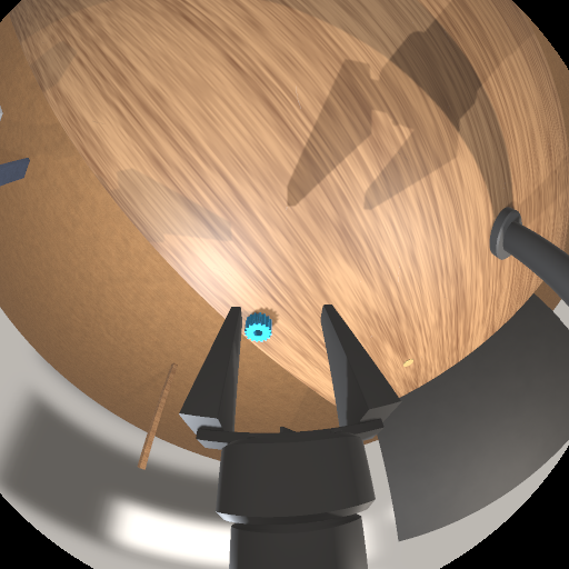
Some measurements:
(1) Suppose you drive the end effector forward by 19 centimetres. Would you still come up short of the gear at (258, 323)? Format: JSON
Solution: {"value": false}
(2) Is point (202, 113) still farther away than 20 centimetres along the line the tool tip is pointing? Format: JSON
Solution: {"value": false}
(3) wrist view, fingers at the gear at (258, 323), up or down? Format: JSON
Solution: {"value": "down"}
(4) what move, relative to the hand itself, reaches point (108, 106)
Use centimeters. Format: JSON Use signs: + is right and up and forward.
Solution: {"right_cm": -19.3, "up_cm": 19.3, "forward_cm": 9.8}
